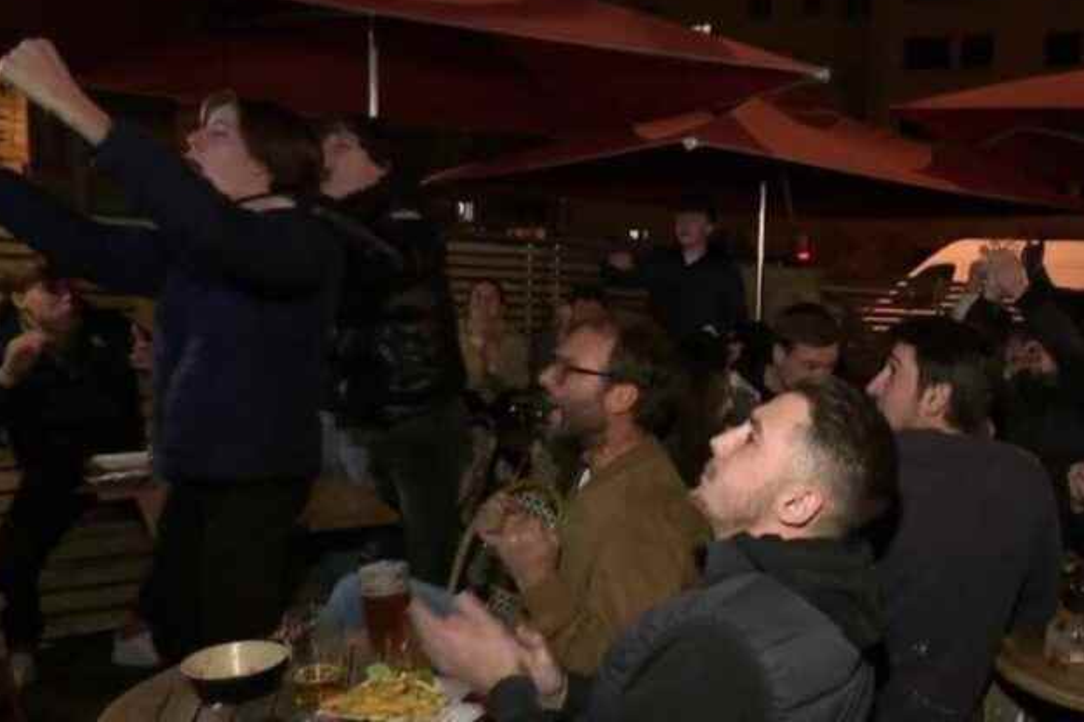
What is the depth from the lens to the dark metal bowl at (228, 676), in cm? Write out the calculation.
Opposite edges: (179, 672), (290, 652)
Actual size across the line of sight ≈ 22.0 cm
Size in pixels = √((290 - 179)² + (672 - 652)²) = 113 px
Focal length ≈ 1100 px
Distance = focal length · actual size / size in pixels = 1100 · 22.0 / 113 = 214.2 cm
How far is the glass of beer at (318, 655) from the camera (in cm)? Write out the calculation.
Opposite edges: (310, 610), (306, 713)
Actual size across the line of sight ≈ 21.6 cm
Size in pixels = √((310 - 306)² + (713 - 610)²) = 103 px
Distance = focal length · actual size / size in pixels = 1100 · 21.6 / 103 = 230.7 cm
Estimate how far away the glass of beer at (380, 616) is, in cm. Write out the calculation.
Opposite edges: (381, 559), (393, 660)
Actual size across the line of sight ≈ 21.8 cm
Size in pixels = √((393 - 381)² + (660 - 559)²) = 102 px
Distance = focal length · actual size / size in pixels = 1100 · 21.8 / 102 = 235.1 cm
